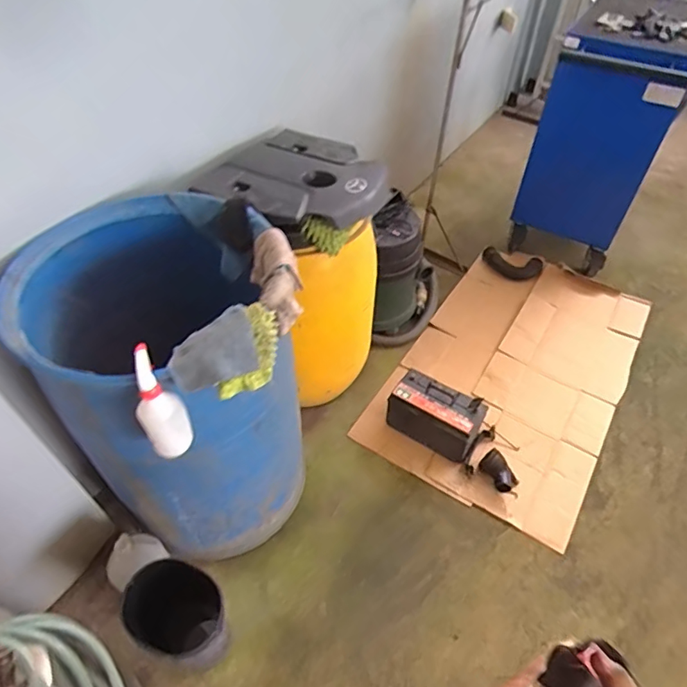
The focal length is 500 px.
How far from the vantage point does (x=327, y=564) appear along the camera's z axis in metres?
1.528

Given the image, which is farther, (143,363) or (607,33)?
(607,33)

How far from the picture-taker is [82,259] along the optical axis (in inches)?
47.26

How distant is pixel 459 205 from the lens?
2.474 m

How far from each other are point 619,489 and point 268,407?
4.163ft

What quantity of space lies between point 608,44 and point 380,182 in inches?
48.62

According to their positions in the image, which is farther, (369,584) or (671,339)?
(671,339)

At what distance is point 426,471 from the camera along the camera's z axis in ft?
5.579

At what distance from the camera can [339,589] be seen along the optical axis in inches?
58.52

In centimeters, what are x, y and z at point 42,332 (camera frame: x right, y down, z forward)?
(-64.4, -2.3, 107.4)

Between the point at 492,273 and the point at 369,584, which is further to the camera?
the point at 492,273

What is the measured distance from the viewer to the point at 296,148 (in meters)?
1.550

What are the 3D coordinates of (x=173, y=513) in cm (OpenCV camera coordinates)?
(-43.1, 43.1, 126.9)

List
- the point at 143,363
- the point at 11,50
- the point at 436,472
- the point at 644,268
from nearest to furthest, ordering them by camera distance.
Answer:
the point at 11,50 → the point at 143,363 → the point at 436,472 → the point at 644,268

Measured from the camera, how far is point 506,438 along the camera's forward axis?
1.807 m

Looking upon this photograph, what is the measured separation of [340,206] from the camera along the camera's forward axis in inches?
52.17

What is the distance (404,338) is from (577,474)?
83.2 centimetres

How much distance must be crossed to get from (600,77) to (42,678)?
2375 mm

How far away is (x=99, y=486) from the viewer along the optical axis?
155.8 centimetres

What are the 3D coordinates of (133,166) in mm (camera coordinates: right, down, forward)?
(-527, -445, 1262)

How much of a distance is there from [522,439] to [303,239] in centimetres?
109.6

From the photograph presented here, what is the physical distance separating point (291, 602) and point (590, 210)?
6.589ft

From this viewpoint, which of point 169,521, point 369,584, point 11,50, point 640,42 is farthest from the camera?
point 640,42
